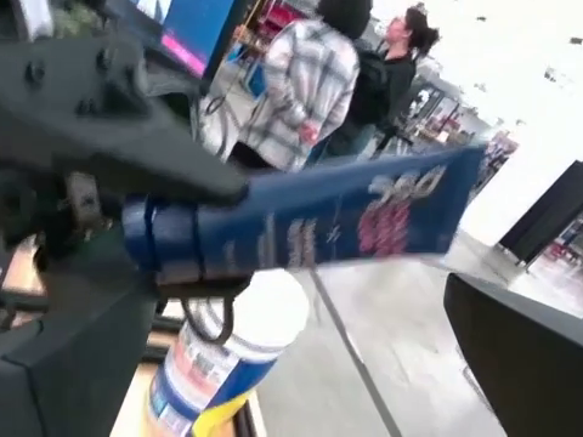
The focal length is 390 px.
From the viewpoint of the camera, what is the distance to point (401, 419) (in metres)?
1.978

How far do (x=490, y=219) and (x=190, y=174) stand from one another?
5.777 m

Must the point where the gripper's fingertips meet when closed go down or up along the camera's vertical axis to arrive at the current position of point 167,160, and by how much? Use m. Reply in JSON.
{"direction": "up", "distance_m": 0.035}

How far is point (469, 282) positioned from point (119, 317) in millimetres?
83

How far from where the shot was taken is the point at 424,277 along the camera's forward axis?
382.4 cm

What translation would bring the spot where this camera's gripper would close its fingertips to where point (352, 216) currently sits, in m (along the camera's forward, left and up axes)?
(0.000, -0.013, 0.020)

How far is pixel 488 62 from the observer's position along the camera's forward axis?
473.4cm

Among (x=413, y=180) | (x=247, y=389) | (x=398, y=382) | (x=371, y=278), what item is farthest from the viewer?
(x=371, y=278)

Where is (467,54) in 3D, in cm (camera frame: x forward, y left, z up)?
(484.5, -208.3, 196.1)

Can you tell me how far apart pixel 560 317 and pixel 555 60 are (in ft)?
17.603

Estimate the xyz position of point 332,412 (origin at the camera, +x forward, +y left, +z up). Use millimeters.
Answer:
(1749, -177, -856)

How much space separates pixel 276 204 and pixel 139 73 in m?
0.070

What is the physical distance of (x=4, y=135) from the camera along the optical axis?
0.111 meters

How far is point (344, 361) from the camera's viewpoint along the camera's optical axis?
211.0 centimetres

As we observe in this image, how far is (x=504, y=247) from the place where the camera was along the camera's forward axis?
16.470 feet

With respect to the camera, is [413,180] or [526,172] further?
[526,172]

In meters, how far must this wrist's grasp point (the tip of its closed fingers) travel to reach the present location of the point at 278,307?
0.295

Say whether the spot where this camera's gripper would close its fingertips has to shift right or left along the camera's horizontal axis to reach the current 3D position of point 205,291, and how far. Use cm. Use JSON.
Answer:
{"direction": "left", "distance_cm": 3.2}

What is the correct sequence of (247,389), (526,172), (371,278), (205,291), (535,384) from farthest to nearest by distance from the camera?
(526,172) → (371,278) → (247,389) → (205,291) → (535,384)

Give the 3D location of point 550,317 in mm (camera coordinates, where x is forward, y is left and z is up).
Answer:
(80, -51, -19)

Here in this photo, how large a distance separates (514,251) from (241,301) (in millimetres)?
5203

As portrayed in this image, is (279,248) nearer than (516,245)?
Yes

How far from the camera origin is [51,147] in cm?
10.9

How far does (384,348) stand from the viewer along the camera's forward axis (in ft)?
7.937

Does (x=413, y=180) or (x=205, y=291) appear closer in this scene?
(x=413, y=180)

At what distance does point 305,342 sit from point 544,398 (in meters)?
2.071

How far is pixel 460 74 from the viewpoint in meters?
4.947
